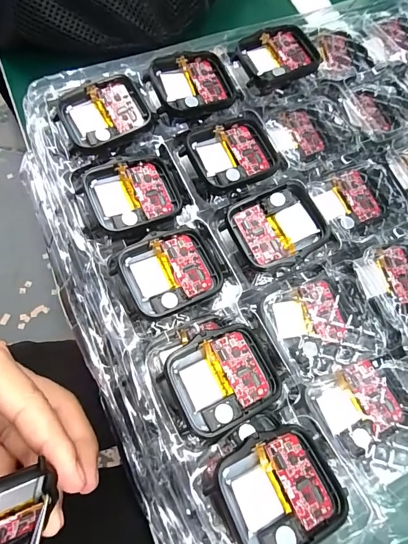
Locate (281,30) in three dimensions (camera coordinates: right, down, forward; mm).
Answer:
(47, -148, 218)

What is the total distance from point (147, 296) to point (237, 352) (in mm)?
48

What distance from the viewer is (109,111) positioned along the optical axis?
7.48 inches

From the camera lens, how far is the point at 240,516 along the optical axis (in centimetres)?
12.6

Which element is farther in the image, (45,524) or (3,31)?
(3,31)

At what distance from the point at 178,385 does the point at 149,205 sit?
0.289 ft

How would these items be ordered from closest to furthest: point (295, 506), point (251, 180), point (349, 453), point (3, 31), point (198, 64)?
point (295, 506) → point (349, 453) → point (251, 180) → point (198, 64) → point (3, 31)

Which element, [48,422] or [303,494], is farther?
[48,422]

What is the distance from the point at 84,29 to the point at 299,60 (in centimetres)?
19.1

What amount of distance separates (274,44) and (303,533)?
24.8 centimetres

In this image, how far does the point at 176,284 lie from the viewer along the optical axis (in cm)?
16.6

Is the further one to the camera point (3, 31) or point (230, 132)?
point (3, 31)

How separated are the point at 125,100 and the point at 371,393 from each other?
0.627ft

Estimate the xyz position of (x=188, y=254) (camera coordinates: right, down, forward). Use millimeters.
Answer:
(-7, -9, 172)

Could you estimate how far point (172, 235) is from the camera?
17.2 centimetres

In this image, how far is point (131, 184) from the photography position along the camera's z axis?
180 millimetres

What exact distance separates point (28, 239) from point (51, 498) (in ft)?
3.06

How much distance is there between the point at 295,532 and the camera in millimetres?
124

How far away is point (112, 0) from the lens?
283 millimetres

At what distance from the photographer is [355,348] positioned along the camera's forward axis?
0.544 ft

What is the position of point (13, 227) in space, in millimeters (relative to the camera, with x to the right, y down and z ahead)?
(-532, -124, 995)

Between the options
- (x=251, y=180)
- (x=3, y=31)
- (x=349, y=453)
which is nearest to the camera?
(x=349, y=453)

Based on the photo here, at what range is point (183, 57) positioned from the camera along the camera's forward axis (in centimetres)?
20.3
